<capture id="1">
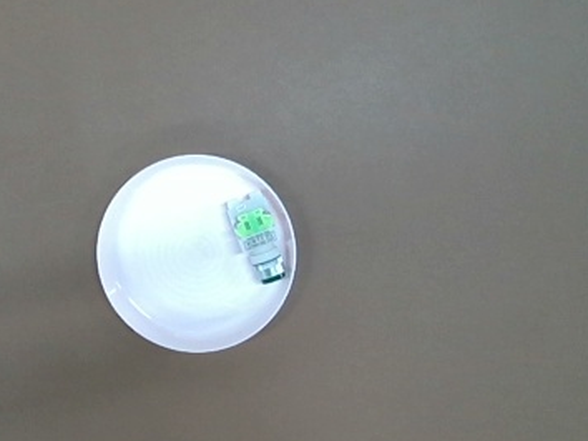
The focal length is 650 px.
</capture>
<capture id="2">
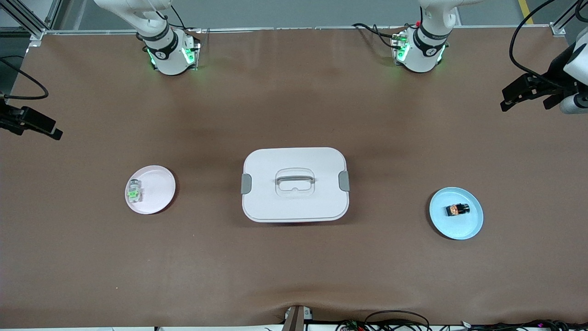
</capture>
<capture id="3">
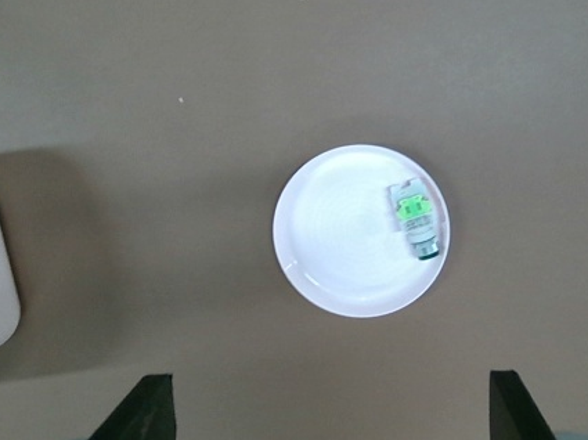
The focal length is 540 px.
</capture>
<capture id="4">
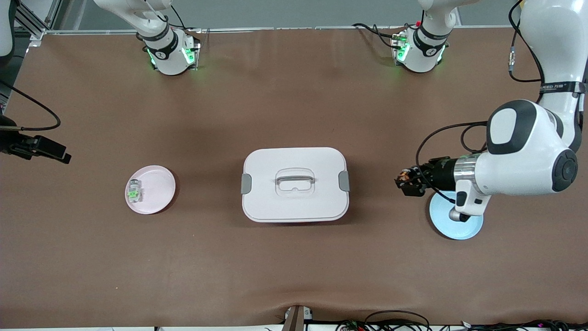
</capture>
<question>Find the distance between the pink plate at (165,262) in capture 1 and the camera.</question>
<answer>The pink plate at (165,262) in capture 1 has a depth from the camera of 23.9 inches.</answer>
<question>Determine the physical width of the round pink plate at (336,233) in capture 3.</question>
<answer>The estimated width of the round pink plate at (336,233) in capture 3 is 7.3 inches.</answer>
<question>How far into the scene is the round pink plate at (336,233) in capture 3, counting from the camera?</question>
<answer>Looking through the camera, the round pink plate at (336,233) in capture 3 is about 22.5 inches away.</answer>
